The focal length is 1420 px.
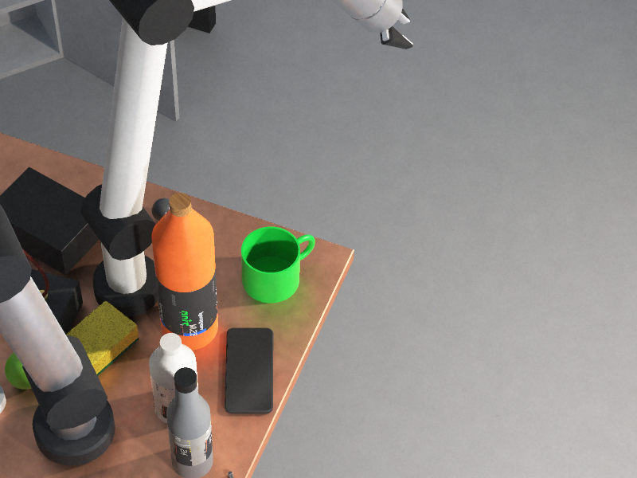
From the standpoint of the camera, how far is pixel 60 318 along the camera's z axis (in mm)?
2133

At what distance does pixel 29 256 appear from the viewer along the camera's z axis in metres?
2.078

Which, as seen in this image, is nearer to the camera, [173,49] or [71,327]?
[71,327]

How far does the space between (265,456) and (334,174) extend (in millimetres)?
772

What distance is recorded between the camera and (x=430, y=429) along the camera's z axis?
9.808 feet

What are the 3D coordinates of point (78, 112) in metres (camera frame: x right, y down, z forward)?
(-0.589, -0.309, 3.493)

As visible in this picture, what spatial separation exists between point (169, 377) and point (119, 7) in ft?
1.735

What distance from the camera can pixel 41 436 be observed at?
2041 mm

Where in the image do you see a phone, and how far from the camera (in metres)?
(249, 370), 2.149 metres

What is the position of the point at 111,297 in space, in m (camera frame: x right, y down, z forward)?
(-0.319, 0.090, 2.189)

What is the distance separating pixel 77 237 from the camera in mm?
2228

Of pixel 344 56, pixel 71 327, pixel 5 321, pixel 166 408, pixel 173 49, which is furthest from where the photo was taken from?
pixel 344 56

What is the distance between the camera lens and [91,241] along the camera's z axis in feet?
7.477

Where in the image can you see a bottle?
[185,273]

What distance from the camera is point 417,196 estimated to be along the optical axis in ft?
11.045

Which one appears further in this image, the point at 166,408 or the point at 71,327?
the point at 71,327

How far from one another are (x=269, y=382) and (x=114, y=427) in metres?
0.240

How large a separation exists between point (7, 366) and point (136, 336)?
199mm

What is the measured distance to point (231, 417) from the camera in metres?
2.110
